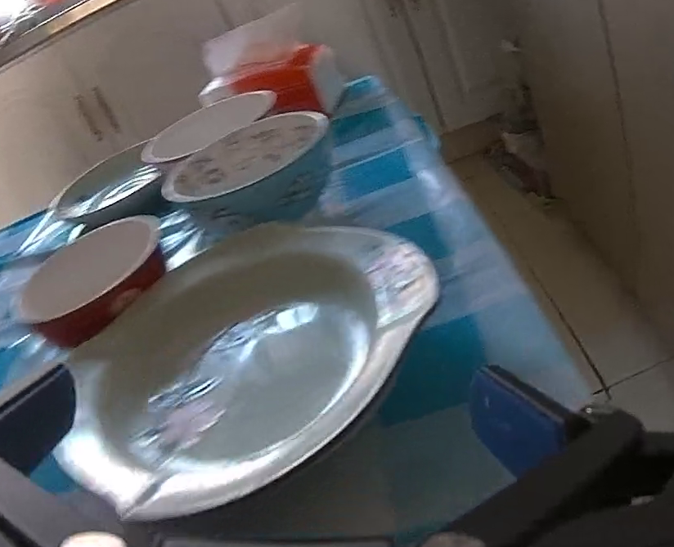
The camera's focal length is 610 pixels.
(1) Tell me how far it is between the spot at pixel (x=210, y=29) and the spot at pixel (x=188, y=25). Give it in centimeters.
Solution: I'd say 4.9 cm.
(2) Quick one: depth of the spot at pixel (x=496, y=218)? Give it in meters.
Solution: The camera is 1.245 m from the spot at pixel (x=496, y=218).
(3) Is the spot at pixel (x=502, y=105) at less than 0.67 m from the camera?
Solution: No
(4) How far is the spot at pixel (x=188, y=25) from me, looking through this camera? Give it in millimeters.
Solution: About 1217 mm.
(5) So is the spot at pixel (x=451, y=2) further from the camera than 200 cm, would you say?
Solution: No
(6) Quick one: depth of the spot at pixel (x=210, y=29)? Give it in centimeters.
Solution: Looks like 123.0 cm.
